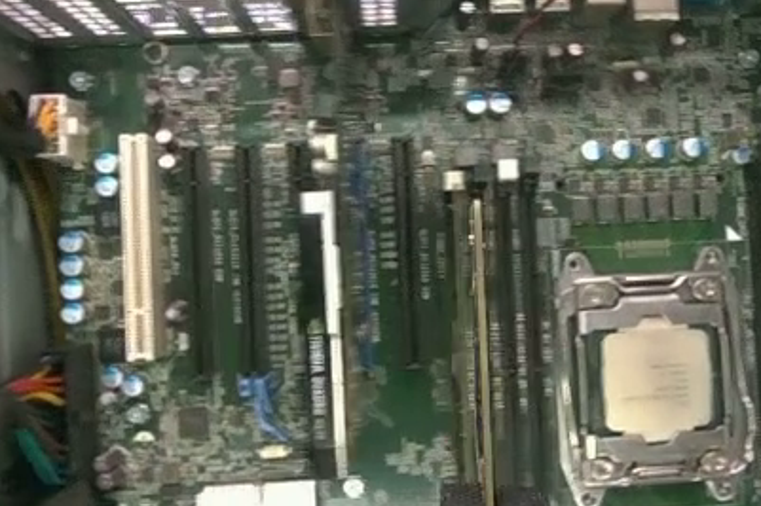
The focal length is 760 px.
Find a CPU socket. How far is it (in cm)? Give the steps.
Position in the image: (653, 400)
Edges: (644, 275), (660, 481)
Apparent size = √((660 − 644)² + (481 − 275)²) = 207 px
True size ≈ 8.2 cm
Distance from the camera = focal length × true size ÷ apparent size = 760 × 8.2 ÷ 207 = 30.1 cm
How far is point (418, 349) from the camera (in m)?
0.30
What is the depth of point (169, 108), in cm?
29.8
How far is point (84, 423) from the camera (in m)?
0.28
